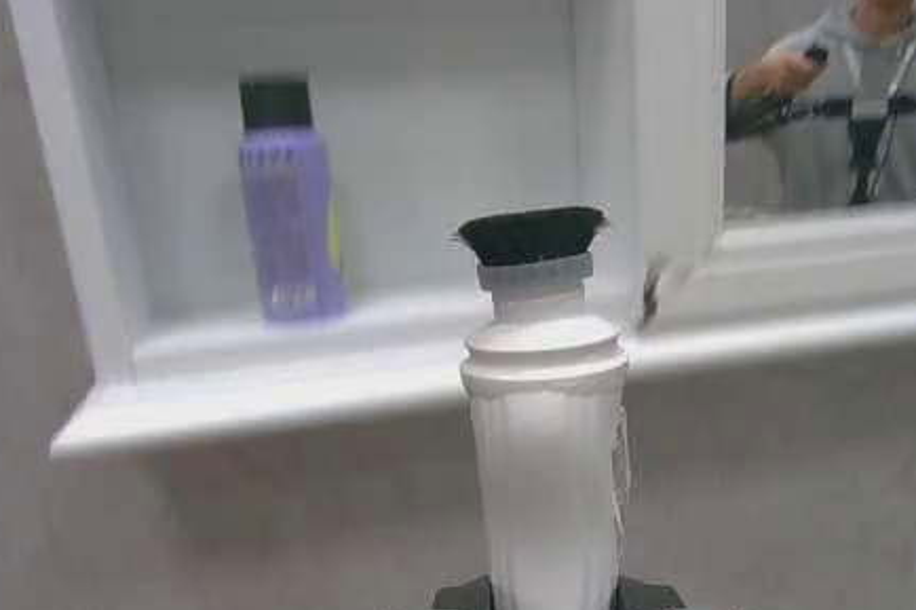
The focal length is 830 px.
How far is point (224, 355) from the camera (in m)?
0.393
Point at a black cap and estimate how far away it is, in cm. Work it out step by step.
Location: (277, 104)
Edge pixels: (242, 103), (309, 101)
Span in pixels = sqrt((309 - 242)^2 + (103 - 101)^2) = 67 px
True span: about 3.0 cm
Distance = focal length * true span / span in pixels = 830 * 3.0 / 67 = 37.2 cm
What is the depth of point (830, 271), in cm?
43.8
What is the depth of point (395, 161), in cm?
46.1
